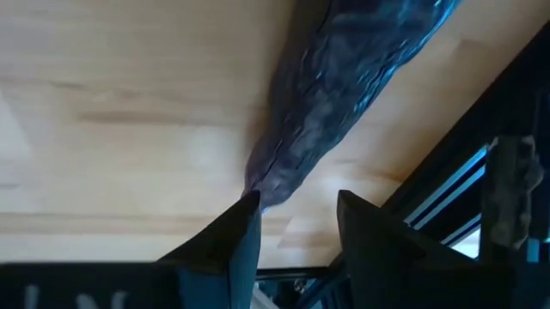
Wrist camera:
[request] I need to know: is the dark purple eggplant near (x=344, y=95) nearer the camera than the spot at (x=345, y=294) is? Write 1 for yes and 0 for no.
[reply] 1
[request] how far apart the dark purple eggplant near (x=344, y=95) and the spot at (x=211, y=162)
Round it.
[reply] Around 0.08 metres
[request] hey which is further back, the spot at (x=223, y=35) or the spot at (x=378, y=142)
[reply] The spot at (x=378, y=142)
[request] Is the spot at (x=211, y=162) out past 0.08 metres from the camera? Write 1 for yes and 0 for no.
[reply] 1
